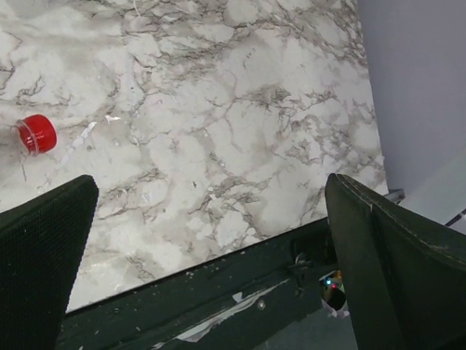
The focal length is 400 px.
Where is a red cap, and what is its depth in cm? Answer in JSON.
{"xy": [35, 127], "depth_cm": 32.3}
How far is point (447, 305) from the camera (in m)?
0.07
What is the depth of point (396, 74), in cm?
86.6
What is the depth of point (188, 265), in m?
0.46
